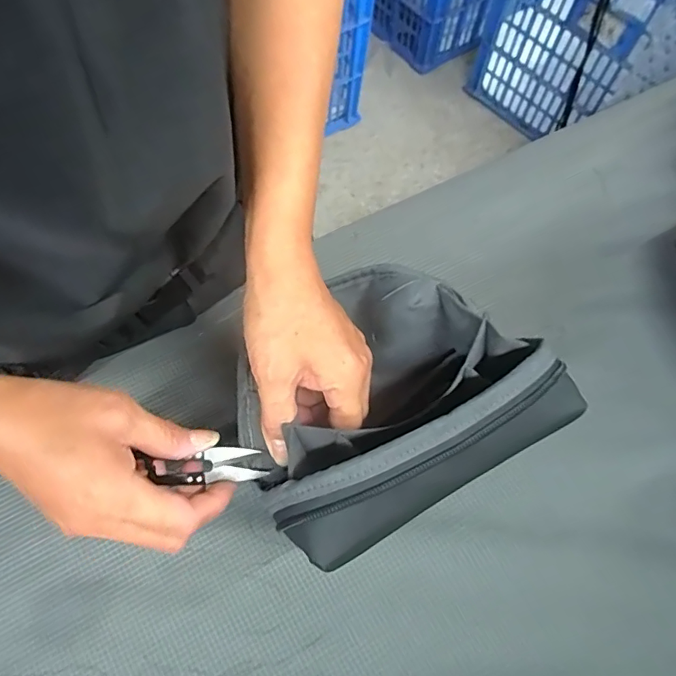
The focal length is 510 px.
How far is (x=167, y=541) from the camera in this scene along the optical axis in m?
0.243

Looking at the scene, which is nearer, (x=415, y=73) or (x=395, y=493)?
(x=395, y=493)

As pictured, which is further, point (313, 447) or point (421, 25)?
point (421, 25)

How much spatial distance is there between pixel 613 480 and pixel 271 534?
0.231 meters

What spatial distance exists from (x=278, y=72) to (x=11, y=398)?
199 mm

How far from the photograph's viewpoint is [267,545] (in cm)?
31.1

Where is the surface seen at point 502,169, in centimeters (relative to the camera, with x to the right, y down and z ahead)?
(14.7, -15.0, 48.6)

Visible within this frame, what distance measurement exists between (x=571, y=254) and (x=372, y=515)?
0.326m

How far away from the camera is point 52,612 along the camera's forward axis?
0.944 feet

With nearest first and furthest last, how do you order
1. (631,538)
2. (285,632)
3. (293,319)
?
(293,319) → (285,632) → (631,538)

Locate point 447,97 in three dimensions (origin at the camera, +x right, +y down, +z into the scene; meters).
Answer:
(0.372, -0.823, 1.864)

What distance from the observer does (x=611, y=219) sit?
1.523 feet

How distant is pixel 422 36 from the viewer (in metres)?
1.865

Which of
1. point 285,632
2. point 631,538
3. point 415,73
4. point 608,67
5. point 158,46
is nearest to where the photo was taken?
point 158,46

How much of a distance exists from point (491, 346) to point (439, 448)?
0.084 m

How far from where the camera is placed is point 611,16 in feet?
4.674

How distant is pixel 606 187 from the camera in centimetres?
47.8

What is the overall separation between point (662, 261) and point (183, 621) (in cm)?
45.1

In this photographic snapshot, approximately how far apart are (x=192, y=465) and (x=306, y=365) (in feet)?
0.301

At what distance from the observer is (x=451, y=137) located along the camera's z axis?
175.4 centimetres

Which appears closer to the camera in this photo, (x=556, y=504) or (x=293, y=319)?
(x=293, y=319)

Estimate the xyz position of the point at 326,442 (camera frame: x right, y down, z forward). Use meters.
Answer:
(-0.006, 0.054, 0.256)

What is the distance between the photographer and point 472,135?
69.12 inches
